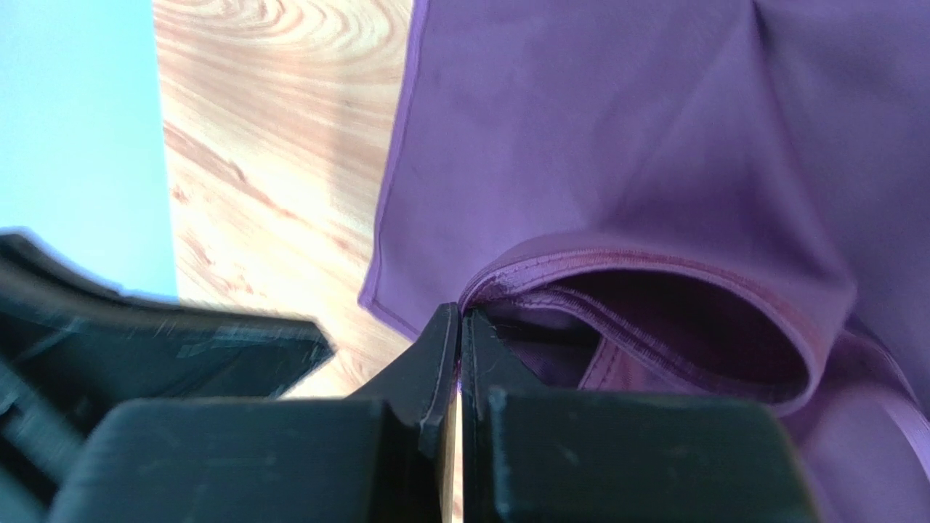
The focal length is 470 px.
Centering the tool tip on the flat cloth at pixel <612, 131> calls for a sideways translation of six centimetres to the right.
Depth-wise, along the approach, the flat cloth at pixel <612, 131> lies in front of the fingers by seven centimetres.
